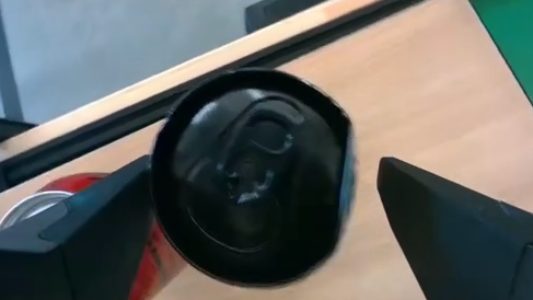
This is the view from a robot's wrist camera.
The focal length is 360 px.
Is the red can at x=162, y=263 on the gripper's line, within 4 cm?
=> no
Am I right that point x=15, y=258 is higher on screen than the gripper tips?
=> No.
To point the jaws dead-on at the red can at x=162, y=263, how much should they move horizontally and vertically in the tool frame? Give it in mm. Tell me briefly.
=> Go 41 mm to the left and 55 mm down.
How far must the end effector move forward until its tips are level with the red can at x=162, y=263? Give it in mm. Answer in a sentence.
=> Measured along the approach axis, the fingertips are short of the red can at x=162, y=263 by 20 mm.
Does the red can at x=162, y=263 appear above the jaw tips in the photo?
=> No.
